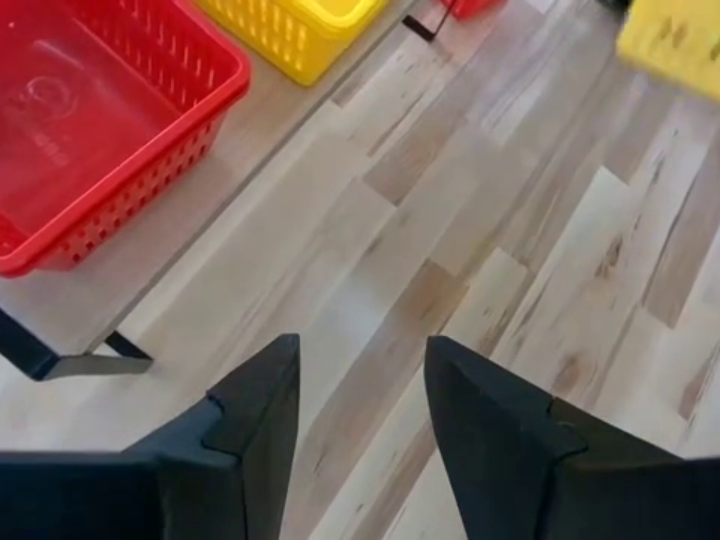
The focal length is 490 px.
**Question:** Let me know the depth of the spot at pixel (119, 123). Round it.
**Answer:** The spot at pixel (119, 123) sits about 22 cm away.

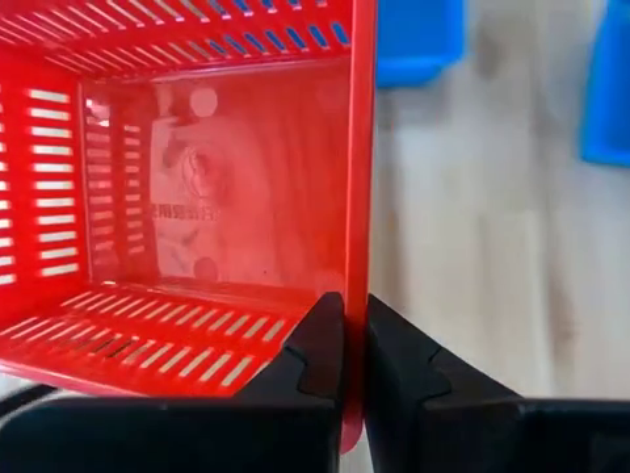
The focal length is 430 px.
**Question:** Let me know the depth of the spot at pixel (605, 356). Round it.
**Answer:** The spot at pixel (605, 356) sits about 27 cm away.

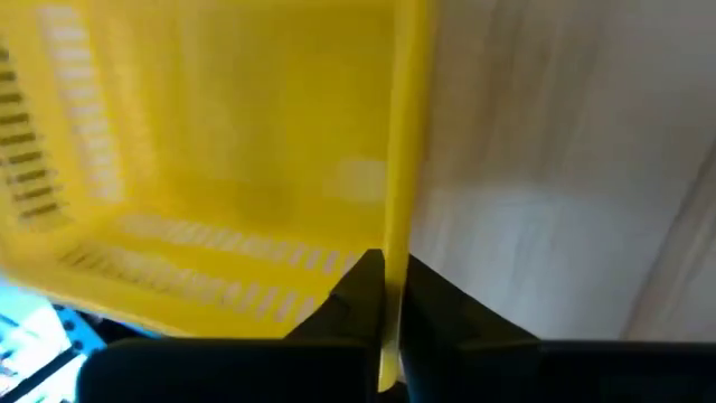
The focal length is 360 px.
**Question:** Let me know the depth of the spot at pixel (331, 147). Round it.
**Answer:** The spot at pixel (331, 147) sits about 14 cm away.

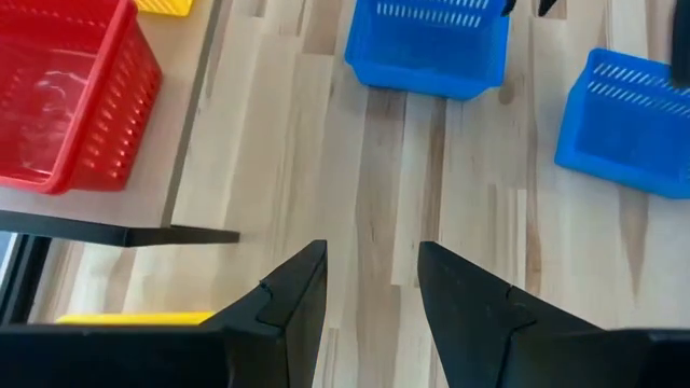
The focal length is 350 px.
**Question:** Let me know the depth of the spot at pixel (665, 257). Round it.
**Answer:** The spot at pixel (665, 257) sits about 35 cm away.

